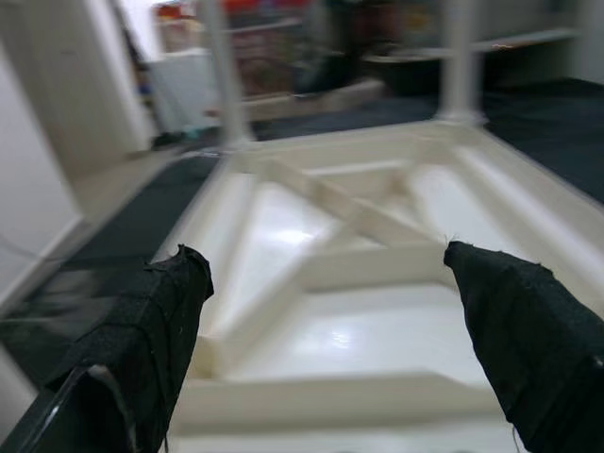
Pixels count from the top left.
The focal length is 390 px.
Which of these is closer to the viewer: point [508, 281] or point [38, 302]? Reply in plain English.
Should be point [508, 281].
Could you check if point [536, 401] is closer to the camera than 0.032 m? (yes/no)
no
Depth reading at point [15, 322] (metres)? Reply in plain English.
That's 0.344 m.
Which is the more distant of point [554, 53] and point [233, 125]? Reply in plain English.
The farther one is point [554, 53].
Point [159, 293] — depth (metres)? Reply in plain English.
Roughly 0.074 m from the viewpoint.
